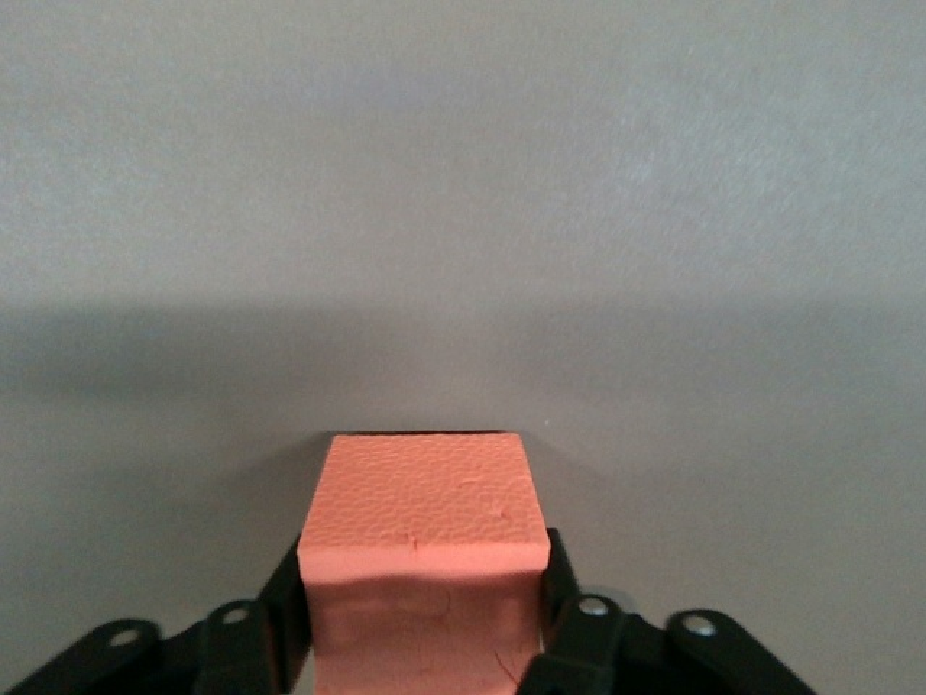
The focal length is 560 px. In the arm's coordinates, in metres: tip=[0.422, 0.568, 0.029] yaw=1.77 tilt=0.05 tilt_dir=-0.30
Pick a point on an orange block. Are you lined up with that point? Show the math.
Orange block: at (421, 529)
Going straight down, the gripper lands at: (429, 553)
Gap right in the image ≈ 0.000 m
Gap up in the image ≈ 0.020 m
Image right, in the arm's axes = (cos(yaw), sin(yaw)) = (cos(1.77), sin(1.77)) = (-0.198, 0.980)
Image up, in the arm's axes = (-sin(yaw), cos(yaw)) = (-0.980, -0.198)
Move = gap right × image right + gap up × image up = 0.000 × (-0.198, 0.980) + 0.020 × (-0.980, -0.198) = (-0.020, -0.004) m
Target = tip + move = (0.422, 0.568) + (-0.020, -0.004) = (0.402, 0.564) m
Distance to move = √((-0.020)² + (-0.004)²) = 0.02040 m
Lined up (within 0.02 m)? 0.02040 ≥ 0.02, so no
